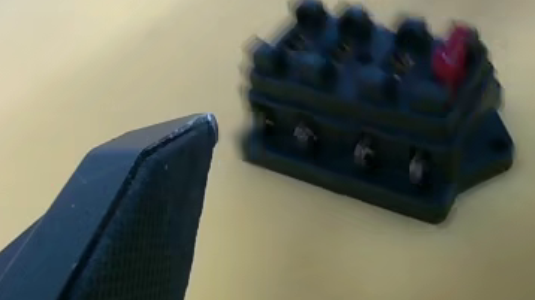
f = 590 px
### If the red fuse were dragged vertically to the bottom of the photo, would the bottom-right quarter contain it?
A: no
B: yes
B: yes

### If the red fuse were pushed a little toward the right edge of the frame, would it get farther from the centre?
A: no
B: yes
B: yes

